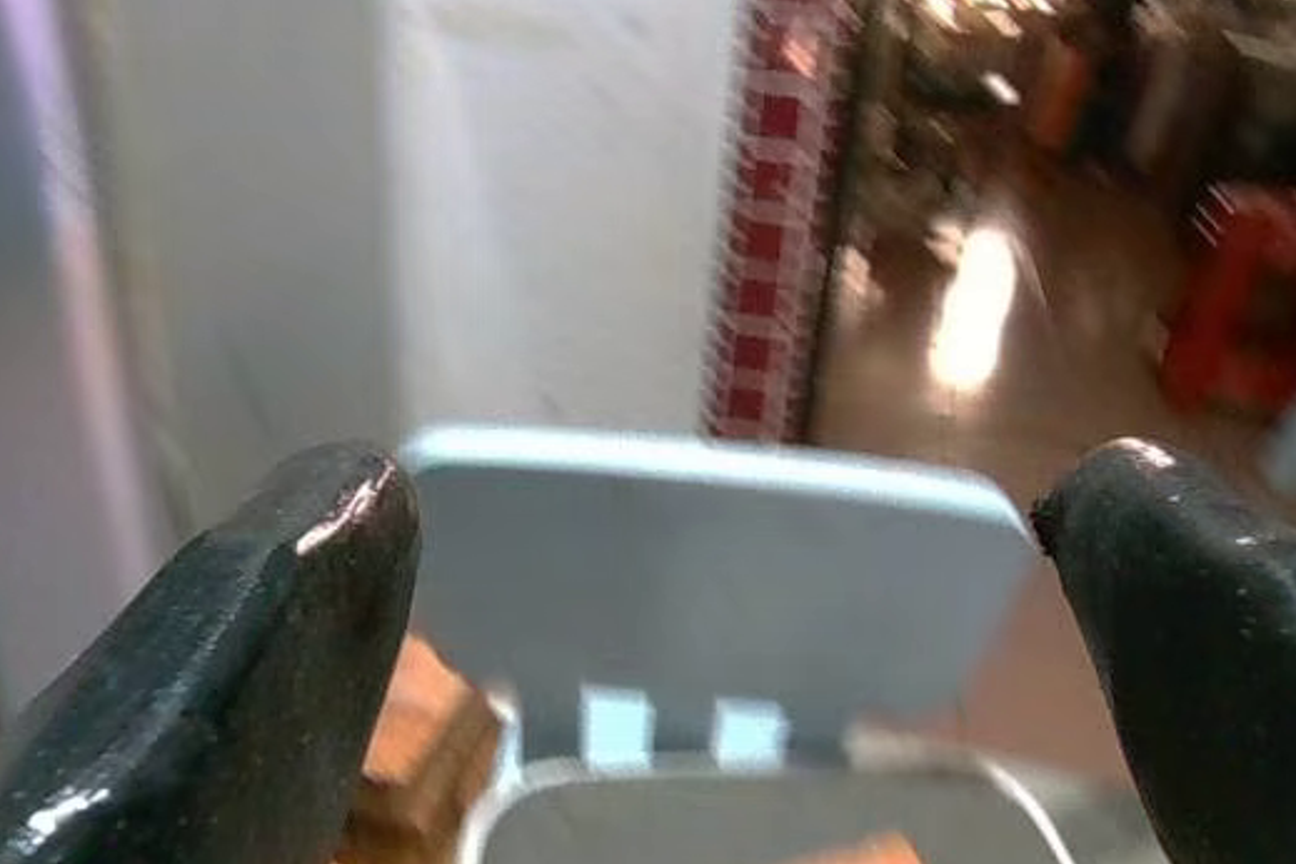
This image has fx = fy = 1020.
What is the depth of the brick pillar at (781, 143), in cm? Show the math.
True size: about 7.5 cm
Edges: (738, 139), (830, 148)
Apparent size = sqrt((830 - 738)^2 + (148 - 139)^2) = 92 px
Depth = focal length * true size / apparent size = 1020 * 7.5 / 92 = 83.2 cm
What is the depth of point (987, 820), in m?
0.63
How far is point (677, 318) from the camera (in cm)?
91.0
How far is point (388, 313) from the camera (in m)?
0.93
